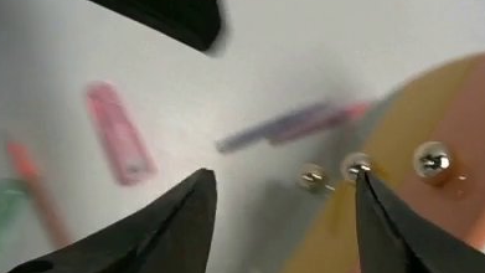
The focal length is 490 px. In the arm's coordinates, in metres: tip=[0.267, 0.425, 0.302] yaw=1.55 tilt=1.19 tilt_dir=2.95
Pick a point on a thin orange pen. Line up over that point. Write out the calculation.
Thin orange pen: at (25, 166)
Spot straight below the gripper: (163, 229)
Error right in the picture ≈ -0.106 m
Error up in the picture ≈ 0.042 m
Picture right, in the arm's axes = (cos(yaw), sin(yaw)) = (cos(1.55), sin(1.55)) = (0.021, 1.000)
Picture up, in the arm's axes = (-sin(yaw), cos(yaw)) = (-1.000, 0.021)
Move = error right * picture right + error up * picture up = -0.106 * (0.021, 1.000) + 0.042 * (-1.000, 0.021) = (-0.044, -0.105) m
Target = tip + move = (0.267, 0.425) + (-0.044, -0.105) = (0.223, 0.320) m
Length of the move = sqrt((-0.044)^2 + (-0.105)^2) = 0.114 m
Lined up before the move (within 0.02 m)? 0.114 >= 0.02, so no
